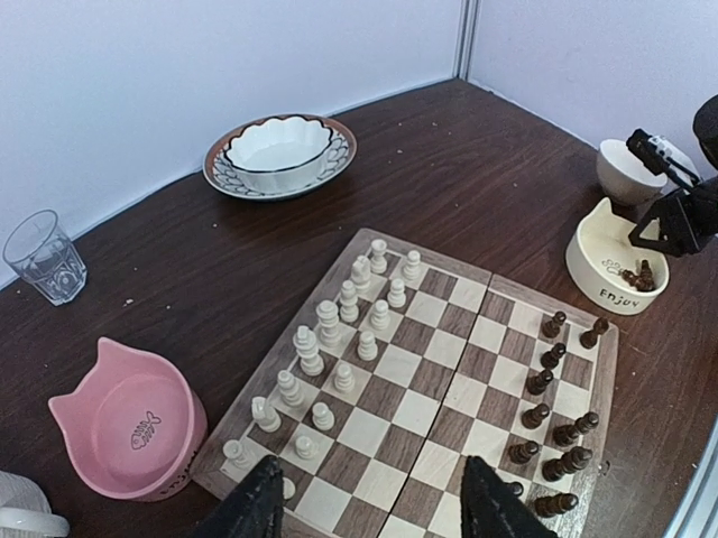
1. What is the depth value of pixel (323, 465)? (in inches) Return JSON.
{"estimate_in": 9.6}
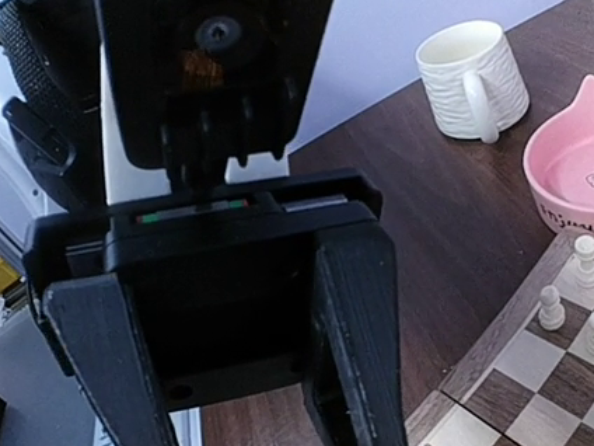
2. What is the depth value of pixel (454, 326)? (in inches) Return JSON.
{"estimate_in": 12.1}
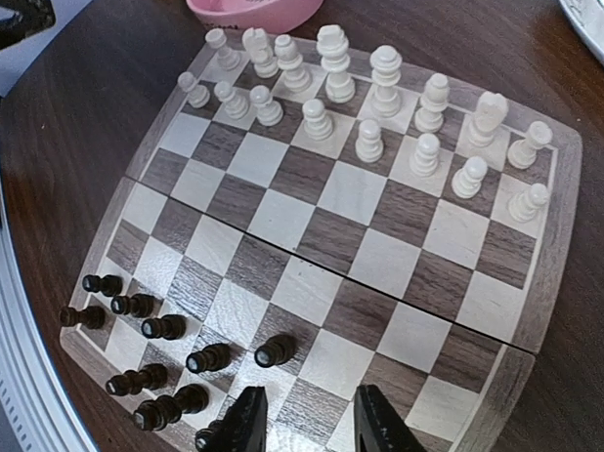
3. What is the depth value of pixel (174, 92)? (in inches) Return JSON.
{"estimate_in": 9.0}
